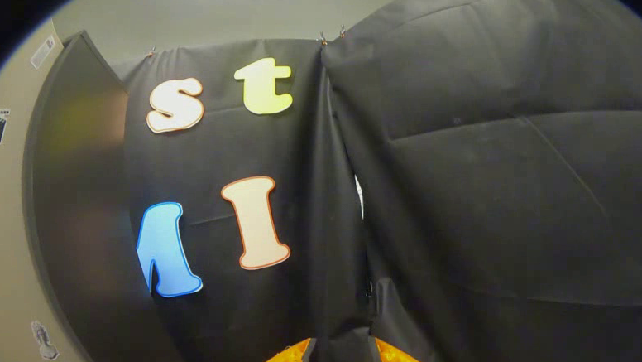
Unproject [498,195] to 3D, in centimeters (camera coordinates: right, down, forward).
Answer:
(31.9, 1.6, 40.2)

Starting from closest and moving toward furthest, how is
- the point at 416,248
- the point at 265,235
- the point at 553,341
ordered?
the point at 553,341
the point at 416,248
the point at 265,235

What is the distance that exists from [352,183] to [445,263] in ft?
1.357

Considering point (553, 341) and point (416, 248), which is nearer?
point (553, 341)

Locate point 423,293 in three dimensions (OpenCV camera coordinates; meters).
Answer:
(0.254, 0.310, 0.563)

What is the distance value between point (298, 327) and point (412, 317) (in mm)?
391

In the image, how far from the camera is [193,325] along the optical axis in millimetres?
631

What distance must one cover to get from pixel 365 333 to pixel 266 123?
0.855 meters

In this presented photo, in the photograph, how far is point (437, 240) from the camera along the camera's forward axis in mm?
528

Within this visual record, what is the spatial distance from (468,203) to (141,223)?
0.818m

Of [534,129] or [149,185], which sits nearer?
[534,129]

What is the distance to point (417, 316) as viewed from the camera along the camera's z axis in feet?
1.984

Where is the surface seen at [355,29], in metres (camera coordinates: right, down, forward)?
(0.104, -0.634, 0.809)

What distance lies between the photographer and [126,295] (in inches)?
12.56

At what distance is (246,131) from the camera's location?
2.731 feet

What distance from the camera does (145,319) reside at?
35.1 centimetres

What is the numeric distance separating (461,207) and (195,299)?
76.6 cm

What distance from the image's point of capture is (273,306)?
74.8 cm

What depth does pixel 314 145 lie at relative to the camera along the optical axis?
0.902 metres

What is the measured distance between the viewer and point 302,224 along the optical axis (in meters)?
0.845

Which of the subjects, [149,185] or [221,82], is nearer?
[149,185]

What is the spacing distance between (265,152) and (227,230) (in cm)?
30.4

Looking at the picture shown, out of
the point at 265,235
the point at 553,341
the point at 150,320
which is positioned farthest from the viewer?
the point at 265,235
